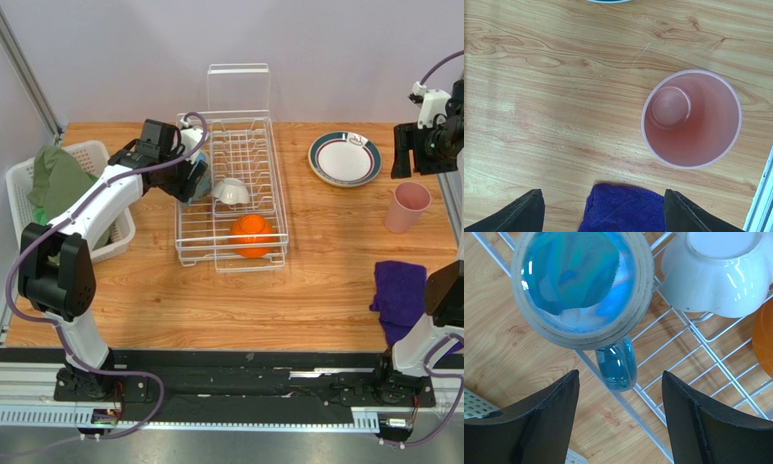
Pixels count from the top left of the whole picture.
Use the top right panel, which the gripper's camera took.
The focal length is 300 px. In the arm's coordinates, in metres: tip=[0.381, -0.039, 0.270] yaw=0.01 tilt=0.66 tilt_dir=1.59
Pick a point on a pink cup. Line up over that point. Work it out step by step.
Pink cup: at (691, 119)
Where the gripper would land: (607, 131)
Error right in the picture ≈ 0.106 m
Error up in the picture ≈ 0.016 m
Picture right, in the arm's axes = (cos(yaw), sin(yaw)) = (cos(0.01), sin(0.01)) = (1.000, 0.010)
Picture up, in the arm's axes = (-sin(yaw), cos(yaw)) = (-0.010, 1.000)
Move = error right * picture right + error up * picture up = 0.106 * (1.000, 0.010) + 0.016 * (-0.010, 1.000) = (0.106, 0.017) m
Goal = tip + move = (0.381, -0.039) + (0.106, 0.017) = (0.487, -0.022) m
Distance to move = sqrt(0.106^2 + 0.017^2) = 0.107 m
Lined up to begin with (within 0.02 m)? 0.107 >= 0.02, so no
